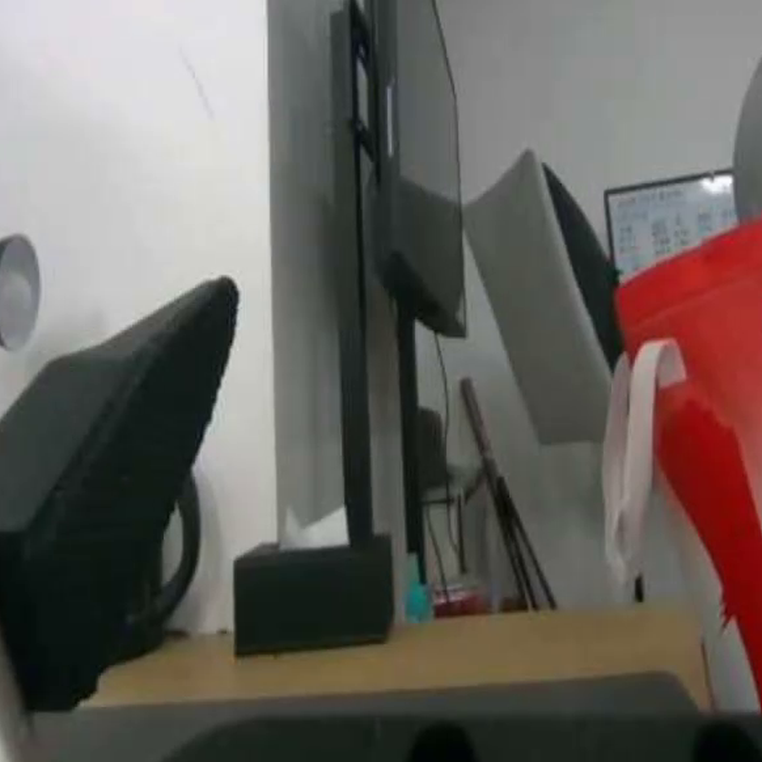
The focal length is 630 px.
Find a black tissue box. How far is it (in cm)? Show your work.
Position in the image: (322, 597)
Edges: (235, 601), (393, 590)
Apparent size = sqrt((393 - 235)**2 + (601 - 590)**2) = 158 px
Physical size ~ 20.9 cm
Distance from the camera = focal length * physical size / apparent size = 630 * 20.9 / 158 = 83.3 cm
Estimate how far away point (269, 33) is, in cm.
108.8
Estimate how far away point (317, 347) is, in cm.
118.9
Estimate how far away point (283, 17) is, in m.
1.146
